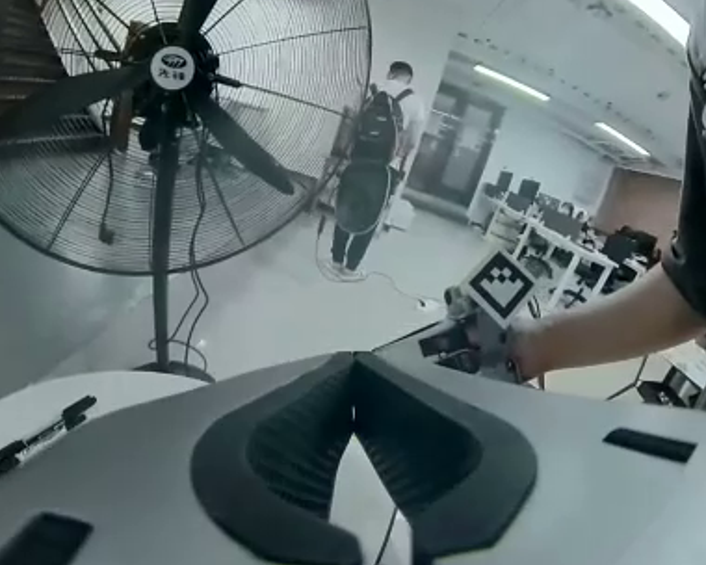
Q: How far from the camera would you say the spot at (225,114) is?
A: 39.2 centimeters
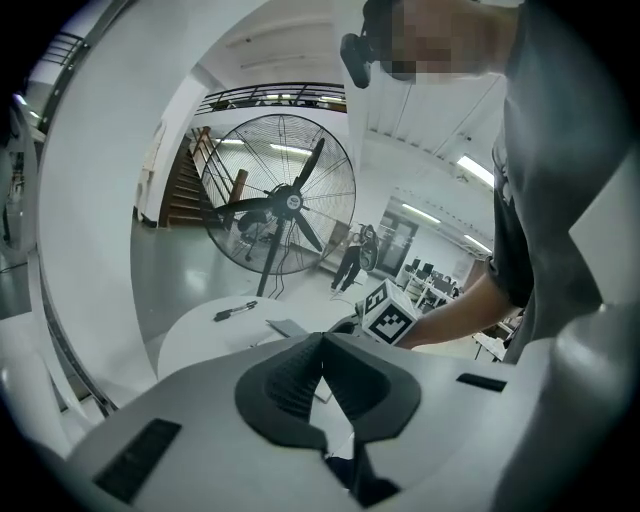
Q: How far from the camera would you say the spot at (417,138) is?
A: 177.9 centimeters
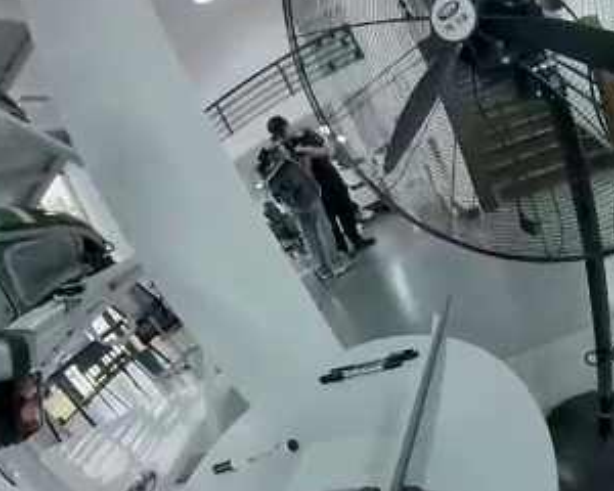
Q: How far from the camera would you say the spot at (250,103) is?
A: 573.2 centimeters
